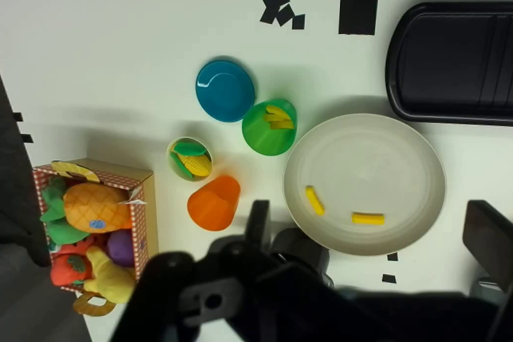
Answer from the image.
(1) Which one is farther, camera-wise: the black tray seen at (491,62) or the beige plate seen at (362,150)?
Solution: The beige plate.
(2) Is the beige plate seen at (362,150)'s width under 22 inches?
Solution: Yes.
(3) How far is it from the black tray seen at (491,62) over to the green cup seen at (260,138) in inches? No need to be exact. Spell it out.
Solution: Thirteen inches.
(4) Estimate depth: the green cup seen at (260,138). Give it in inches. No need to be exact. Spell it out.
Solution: Twenty-one inches.
